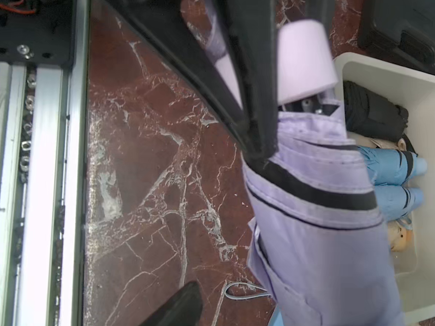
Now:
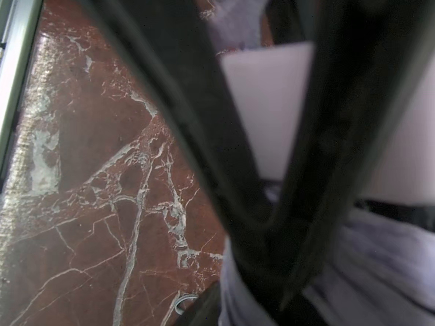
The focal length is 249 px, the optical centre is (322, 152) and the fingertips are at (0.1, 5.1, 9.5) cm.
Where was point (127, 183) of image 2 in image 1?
[170, 200]
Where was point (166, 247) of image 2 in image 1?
[208, 246]
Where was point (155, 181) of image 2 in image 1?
[190, 194]
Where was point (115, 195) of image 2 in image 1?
[162, 211]
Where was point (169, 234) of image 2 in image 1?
[209, 235]
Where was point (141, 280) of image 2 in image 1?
[194, 274]
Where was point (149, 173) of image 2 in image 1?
[185, 189]
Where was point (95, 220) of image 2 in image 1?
[152, 232]
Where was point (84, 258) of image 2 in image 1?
[149, 263]
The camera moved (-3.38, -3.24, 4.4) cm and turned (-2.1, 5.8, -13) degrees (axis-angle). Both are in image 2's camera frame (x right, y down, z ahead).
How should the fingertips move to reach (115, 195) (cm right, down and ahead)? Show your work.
In image 1: (162, 211)
Lens distortion: small, but non-square pixels can throw off triangulation
Depth ≈ 24.6 cm
Right of the camera ≈ -20.6 cm
Down from the camera ≈ 4.1 cm
From the fingertips = (right, down, depth) - fingertips = (-20.6, 4.1, 24.6) - (0.1, 5.1, 9.5) = (-20.7, -1.0, 15.1) cm
Between the fingers? no
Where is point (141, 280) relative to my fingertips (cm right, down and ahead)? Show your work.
In image 1: (194, 274)
Lens distortion: small
Corrected for the turn = (194, 274) rotated by (2.1, -5.8, 13) degrees = (138, 234)
Disparity in y = 234 - 280 = -46 px
Pixels from centre = 234 - 152 = 82 px
Depth = (focal length × move down - pixels from centre × move ahead) / disparity = (249 × (-3.24) - 82 × 4.4) / (-46) = (-806.76 - 360.8) / (-46) = -1167.56 / (-46) = 25.4 cm
Right of the camera ≈ -18.6 cm
Down from the camera ≈ 12.3 cm
From the fingertips = (right, down, depth) - fingertips = (-18.6, 12.3, 25.4) - (0.1, 5.1, 9.5) = (-18.7, 7.2, 15.9) cm
Between the fingers? no
